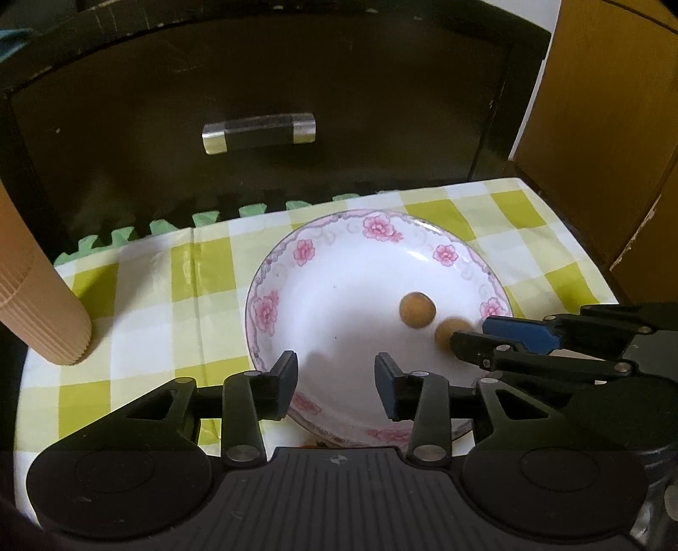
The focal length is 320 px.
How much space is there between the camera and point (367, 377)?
0.201 meters

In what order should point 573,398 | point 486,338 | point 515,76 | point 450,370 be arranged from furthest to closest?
point 515,76
point 450,370
point 486,338
point 573,398

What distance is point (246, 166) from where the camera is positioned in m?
0.258

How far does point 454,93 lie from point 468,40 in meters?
0.056

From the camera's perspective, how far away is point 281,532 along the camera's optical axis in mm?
39

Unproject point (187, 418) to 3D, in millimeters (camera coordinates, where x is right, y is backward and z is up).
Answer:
(-41, -74, -36)

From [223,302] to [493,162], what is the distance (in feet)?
1.038

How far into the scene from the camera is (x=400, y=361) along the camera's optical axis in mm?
208

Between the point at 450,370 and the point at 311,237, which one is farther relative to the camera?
the point at 311,237

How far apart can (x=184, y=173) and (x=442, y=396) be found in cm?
26.4

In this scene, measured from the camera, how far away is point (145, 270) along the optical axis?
0.239 m

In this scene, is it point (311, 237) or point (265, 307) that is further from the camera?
point (311, 237)

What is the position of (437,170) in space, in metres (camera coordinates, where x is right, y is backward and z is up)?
(0.105, -0.311, 0.124)

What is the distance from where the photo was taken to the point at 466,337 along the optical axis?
16.8 centimetres

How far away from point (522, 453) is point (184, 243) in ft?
0.915

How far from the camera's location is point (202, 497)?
0.147 feet

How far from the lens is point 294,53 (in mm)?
188

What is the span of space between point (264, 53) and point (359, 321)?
0.697 ft

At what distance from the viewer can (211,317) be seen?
0.728 ft

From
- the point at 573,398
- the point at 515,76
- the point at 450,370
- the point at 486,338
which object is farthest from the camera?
the point at 515,76

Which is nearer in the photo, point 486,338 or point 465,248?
point 486,338

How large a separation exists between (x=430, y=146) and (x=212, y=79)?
0.690 feet

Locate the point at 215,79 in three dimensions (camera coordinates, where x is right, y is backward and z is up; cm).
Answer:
(-9.3, -18.8, 15.5)
